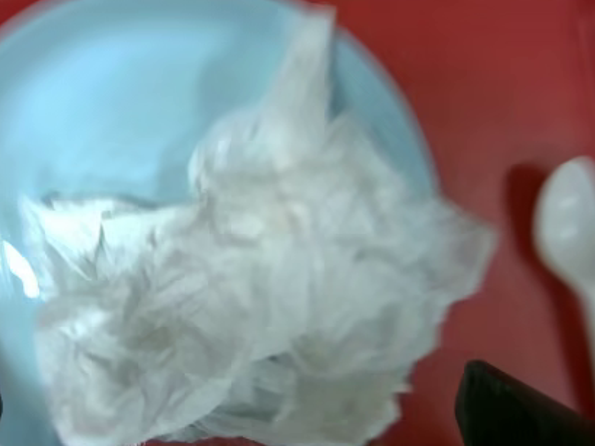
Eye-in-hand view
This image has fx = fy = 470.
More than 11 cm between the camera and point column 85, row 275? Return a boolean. True
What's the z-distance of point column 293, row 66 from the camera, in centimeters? Approx. 18.1 cm
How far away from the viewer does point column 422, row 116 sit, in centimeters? Approx. 20.5 cm
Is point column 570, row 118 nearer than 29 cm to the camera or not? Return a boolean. True
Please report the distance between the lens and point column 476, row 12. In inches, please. Approx. 8.3 in
